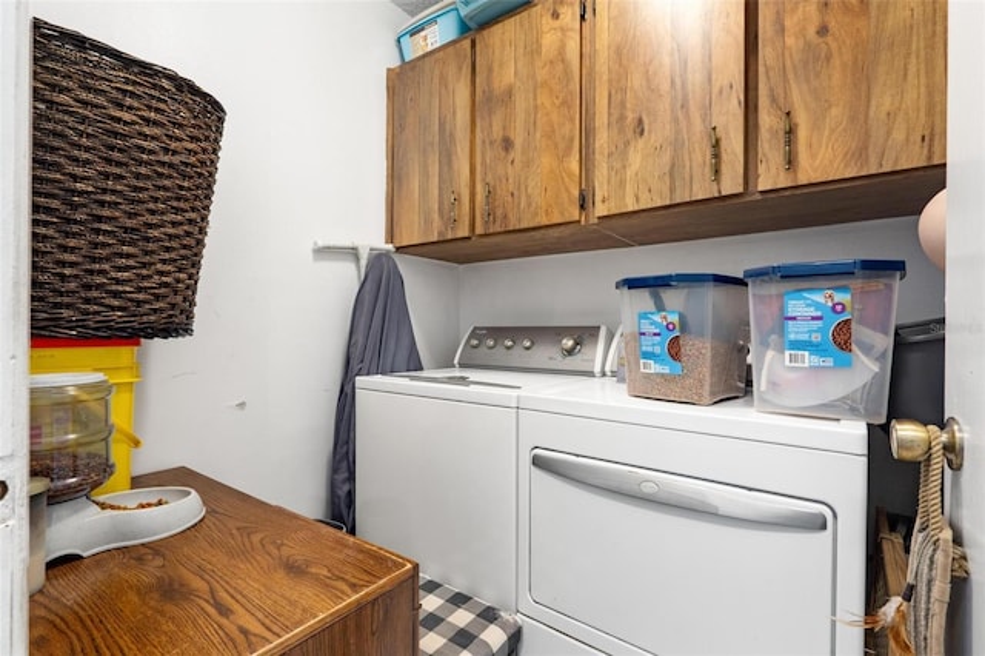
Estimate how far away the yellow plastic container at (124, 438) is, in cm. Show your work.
Edge pixels: (98, 338), (98, 493)
Real span ~ 31.3 cm
Span in pixels = 493 - 338 = 155 px
Focal length ~ 450 px
Distance from the camera = focal length * real span / span in pixels = 450 * 31.3 / 155 = 90.9 cm
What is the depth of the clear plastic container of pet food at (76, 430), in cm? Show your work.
Edge pixels: (71, 373), (72, 500)
Real span ~ 20.4 cm
Span in pixels = sqrt((72 - 71)**2 + (500 - 373)**2) = 127 px
Distance from the camera = focal length * real span / span in pixels = 450 * 20.4 / 127 = 72.3 cm
